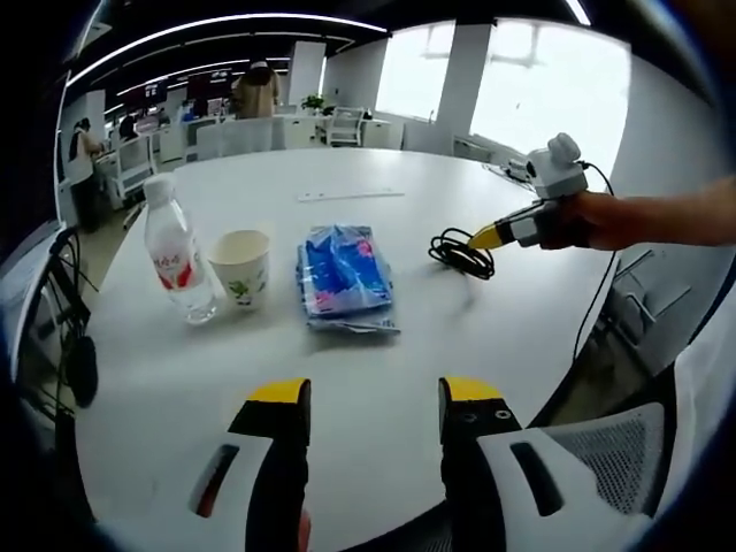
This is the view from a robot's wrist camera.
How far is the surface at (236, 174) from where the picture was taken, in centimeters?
approx. 64.4 centimeters
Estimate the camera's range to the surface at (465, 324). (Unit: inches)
approx. 11.9 inches
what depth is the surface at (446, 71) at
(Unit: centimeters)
approx. 228.2 centimeters
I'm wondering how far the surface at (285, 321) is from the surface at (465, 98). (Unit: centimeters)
approx. 327.2 centimeters
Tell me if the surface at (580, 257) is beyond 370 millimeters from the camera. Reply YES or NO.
YES
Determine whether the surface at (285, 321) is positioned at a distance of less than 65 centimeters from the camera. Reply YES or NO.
YES
